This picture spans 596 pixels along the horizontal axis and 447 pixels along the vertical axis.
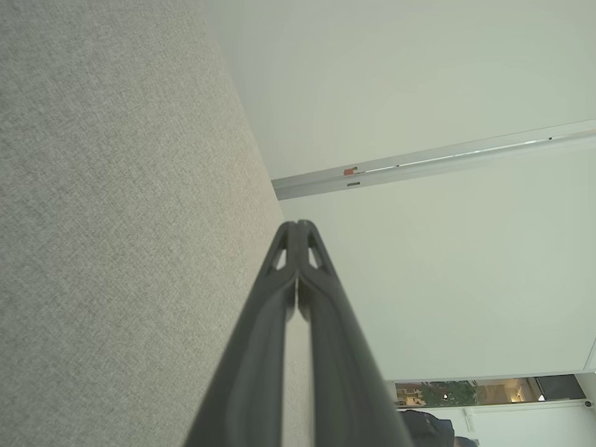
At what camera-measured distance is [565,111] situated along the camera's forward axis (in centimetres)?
66.2

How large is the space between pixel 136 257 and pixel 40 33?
0.448ft

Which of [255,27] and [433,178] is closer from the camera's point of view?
[255,27]

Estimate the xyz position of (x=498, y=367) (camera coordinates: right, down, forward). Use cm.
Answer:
(80.2, 57.8, 123.0)

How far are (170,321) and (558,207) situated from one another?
0.975 m

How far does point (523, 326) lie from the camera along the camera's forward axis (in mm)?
1074

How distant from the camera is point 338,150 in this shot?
775mm

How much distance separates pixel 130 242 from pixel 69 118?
0.262 feet

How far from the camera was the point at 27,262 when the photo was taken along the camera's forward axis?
134mm

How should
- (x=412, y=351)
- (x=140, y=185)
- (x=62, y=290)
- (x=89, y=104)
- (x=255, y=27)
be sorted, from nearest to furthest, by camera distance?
(x=62, y=290) < (x=89, y=104) < (x=140, y=185) < (x=255, y=27) < (x=412, y=351)

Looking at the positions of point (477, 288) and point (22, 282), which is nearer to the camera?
point (22, 282)

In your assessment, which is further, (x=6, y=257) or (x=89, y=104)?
(x=89, y=104)

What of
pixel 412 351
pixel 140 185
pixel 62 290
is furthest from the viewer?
pixel 412 351

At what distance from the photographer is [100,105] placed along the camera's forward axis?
0.582 ft

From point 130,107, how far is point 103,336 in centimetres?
14.9

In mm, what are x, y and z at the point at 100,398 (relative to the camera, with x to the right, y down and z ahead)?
(-112, 100, 166)

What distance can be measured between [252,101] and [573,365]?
1515mm

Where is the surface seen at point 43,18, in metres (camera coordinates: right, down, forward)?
(-0.138, -0.111, 0.147)

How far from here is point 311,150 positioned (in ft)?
2.565

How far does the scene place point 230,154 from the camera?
0.339 m

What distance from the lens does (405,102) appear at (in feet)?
2.261

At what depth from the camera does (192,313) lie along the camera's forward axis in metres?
0.241

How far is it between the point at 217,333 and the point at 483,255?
0.898m
